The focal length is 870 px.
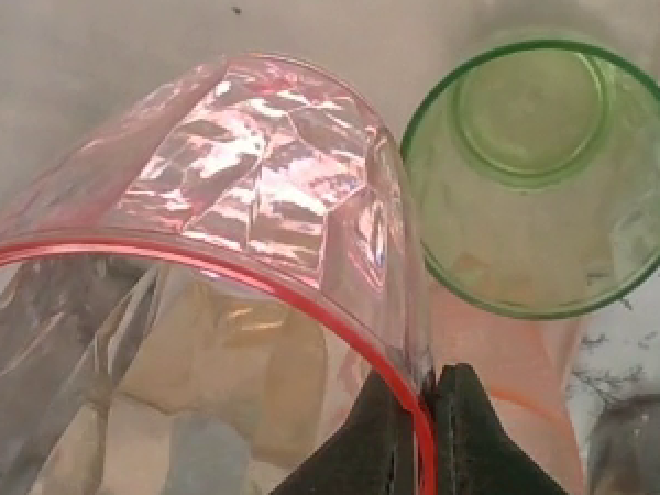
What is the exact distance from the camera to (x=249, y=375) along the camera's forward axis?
0.184 meters

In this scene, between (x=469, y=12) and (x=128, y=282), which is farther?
(x=469, y=12)

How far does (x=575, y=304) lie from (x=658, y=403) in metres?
0.144

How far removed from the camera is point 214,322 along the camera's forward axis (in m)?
0.189

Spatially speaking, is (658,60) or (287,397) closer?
(287,397)

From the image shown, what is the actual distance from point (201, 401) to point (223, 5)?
0.187 meters

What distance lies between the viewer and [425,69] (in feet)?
1.050

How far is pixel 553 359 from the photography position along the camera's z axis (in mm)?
360

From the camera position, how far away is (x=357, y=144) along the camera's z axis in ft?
0.602

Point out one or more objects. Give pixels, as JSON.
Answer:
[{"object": "pink glass", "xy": [207, 214]}, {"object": "green glass", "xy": [542, 177]}]

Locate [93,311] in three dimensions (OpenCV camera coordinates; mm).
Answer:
(-45, 12, 173)

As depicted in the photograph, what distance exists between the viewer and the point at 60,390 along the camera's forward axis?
0.541 feet

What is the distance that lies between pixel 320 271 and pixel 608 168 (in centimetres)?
22.2

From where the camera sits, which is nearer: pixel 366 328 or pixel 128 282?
pixel 366 328

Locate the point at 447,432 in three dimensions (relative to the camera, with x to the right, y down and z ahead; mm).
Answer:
(15, 23, 106)

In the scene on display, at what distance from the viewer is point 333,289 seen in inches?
4.99

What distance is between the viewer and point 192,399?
0.593 feet
